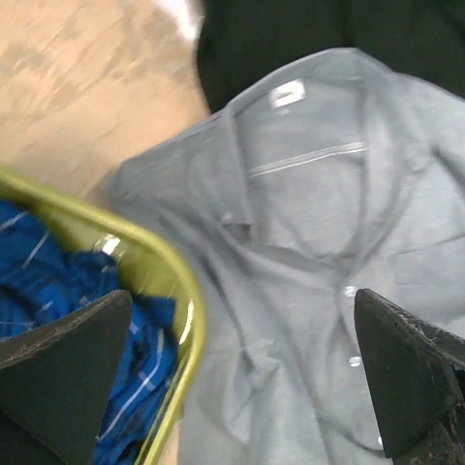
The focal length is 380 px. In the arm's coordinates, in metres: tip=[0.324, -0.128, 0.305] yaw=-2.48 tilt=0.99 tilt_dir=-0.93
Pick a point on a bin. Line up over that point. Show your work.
Bin: at (153, 270)
Where the gripper would land: (241, 298)
Gap right in the picture ≈ -0.094 m
Gap up in the picture ≈ 0.029 m
Picture right, in the arm's axes = (cos(yaw), sin(yaw)) = (cos(-2.48), sin(-2.48)) = (-0.789, -0.614)
Picture up, in the arm's axes = (-sin(yaw), cos(yaw)) = (0.614, -0.789)
Move = gap right * picture right + gap up * picture up = -0.094 * (-0.789, -0.614) + 0.029 * (0.614, -0.789) = (0.092, 0.035) m
New position = tip + move = (0.324, -0.128) + (0.092, 0.035) = (0.416, -0.093) m
Length of the move = sqrt(0.092^2 + 0.035^2) = 0.098 m
Lined up already (within 0.02 m)? 0.098 >= 0.02, so no
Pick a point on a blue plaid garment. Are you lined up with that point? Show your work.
Blue plaid garment: at (13, 281)
Where the gripper would land: (241, 298)
Gap right in the picture ≈ -0.205 m
Gap up in the picture ≈ 0.014 m
Picture right, in the arm's axes = (cos(yaw), sin(yaw)) = (cos(-2.48), sin(-2.48)) = (-0.789, -0.614)
Picture up, in the arm's axes = (-sin(yaw), cos(yaw)) = (0.614, -0.789)
Move = gap right * picture right + gap up * picture up = -0.205 * (-0.789, -0.614) + 0.014 * (0.614, -0.789) = (0.170, 0.115) m
New position = tip + move = (0.324, -0.128) + (0.170, 0.115) = (0.494, -0.013) m
Length of the move = sqrt(0.170^2 + 0.115^2) = 0.205 m
Lined up (within 0.02 m)? 0.205 >= 0.02, so no
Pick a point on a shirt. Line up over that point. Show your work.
Shirt: at (345, 176)
Where the gripper would land: (241, 298)
Gap right in the picture ≈ 0.109 m
Gap up in the picture ≈ 0.129 m
Picture right, in the arm's axes = (cos(yaw), sin(yaw)) = (cos(-2.48), sin(-2.48)) = (-0.789, -0.614)
Picture up, in the arm's axes = (-sin(yaw), cos(yaw)) = (0.614, -0.789)
Move = gap right * picture right + gap up * picture up = 0.109 * (-0.789, -0.614) + 0.129 * (0.614, -0.789) = (-0.007, -0.169) m
New position = tip + move = (0.324, -0.128) + (-0.007, -0.169) = (0.317, -0.297) m
Length of the move = sqrt((-0.007)^2 + (-0.169)^2) = 0.169 m
Lined up already (within 0.02 m)? 0.169 >= 0.02, so no
